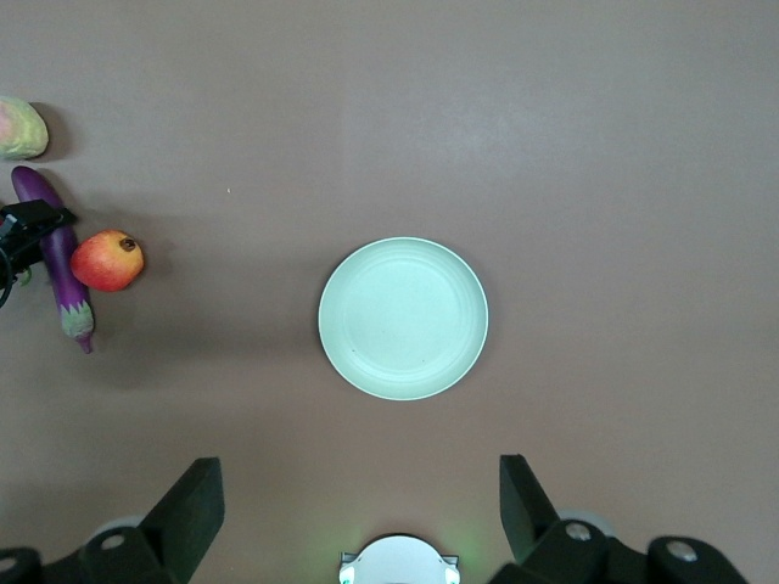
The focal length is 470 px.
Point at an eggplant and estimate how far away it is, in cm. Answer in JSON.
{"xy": [57, 246], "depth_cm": 58.4}
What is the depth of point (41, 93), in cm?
58.3
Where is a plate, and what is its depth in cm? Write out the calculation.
Position in the image: (404, 303)
Edge pixels: (319, 318), (487, 318)
Size in the image = 487 - 319 = 168 px
Real size ≈ 22.3 cm
Depth = focal length × real size / size in the image = 470 × 22.3 / 168 = 62.4 cm
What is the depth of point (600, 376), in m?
0.666
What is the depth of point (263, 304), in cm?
64.3
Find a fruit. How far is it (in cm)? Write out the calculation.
Position in the image: (106, 262)
Edge pixels: (84, 284), (130, 237)
Size in the image = √((130 - 84)² + (284 - 237)²) = 66 px
Real size ≈ 7.8 cm
Depth = focal length × real size / size in the image = 470 × 7.8 / 66 = 55.5 cm
